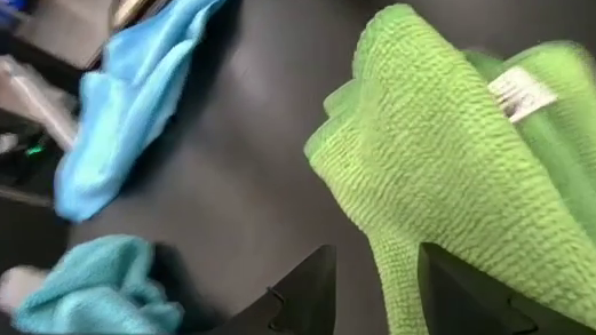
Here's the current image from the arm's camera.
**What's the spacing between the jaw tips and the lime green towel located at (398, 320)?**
2.3 centimeters

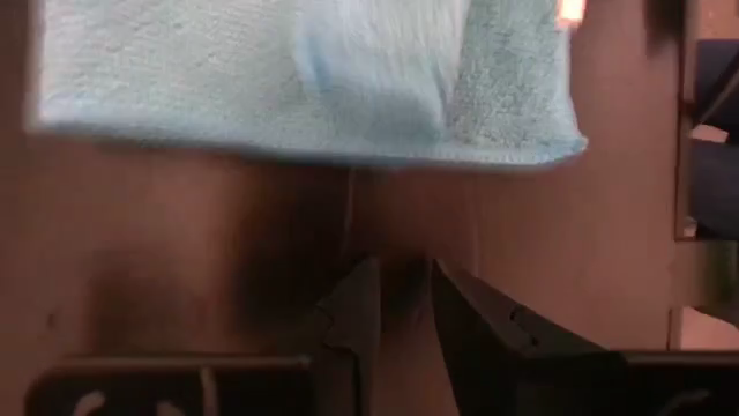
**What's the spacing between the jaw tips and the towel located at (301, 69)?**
6.5 centimeters

